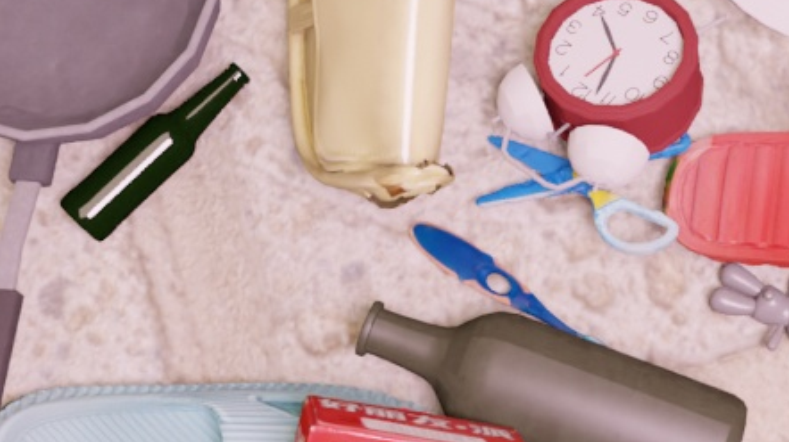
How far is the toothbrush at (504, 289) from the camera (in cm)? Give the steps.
Opposite edges: (411, 230), (596, 341)
Real size across the view: about 12.0 cm
Size in pixels = sqrt((596 - 411)^2 + (341 - 230)^2) = 216 px
Focal length: about 1640 px
Distance from the camera = focal length * real size / size in pixels = 1640 * 12.0 / 216 = 91.1 cm
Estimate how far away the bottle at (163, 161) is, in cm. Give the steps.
Opposite edges: (78, 224), (241, 68)
Real size across the view: about 12.5 cm
Size in pixels = sqrt((241 - 78)^2 + (224 - 68)^2) = 226 px
Distance from the camera = focal length * real size / size in pixels = 1640 * 12.5 / 226 = 90.7 cm
